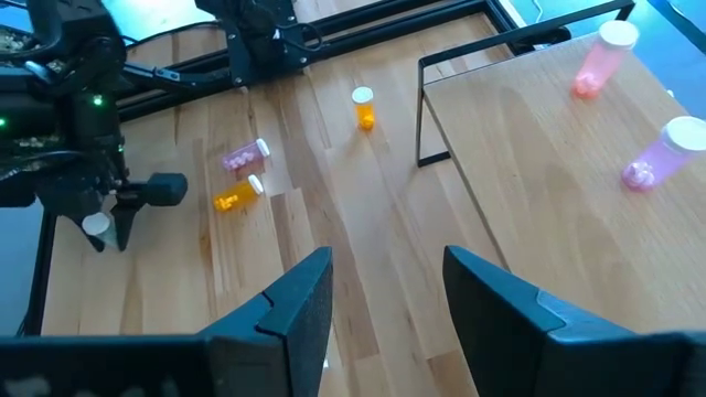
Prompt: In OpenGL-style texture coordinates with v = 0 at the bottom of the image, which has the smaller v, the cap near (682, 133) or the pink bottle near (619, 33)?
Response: the cap

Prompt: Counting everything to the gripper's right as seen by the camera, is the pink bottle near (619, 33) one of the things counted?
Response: yes

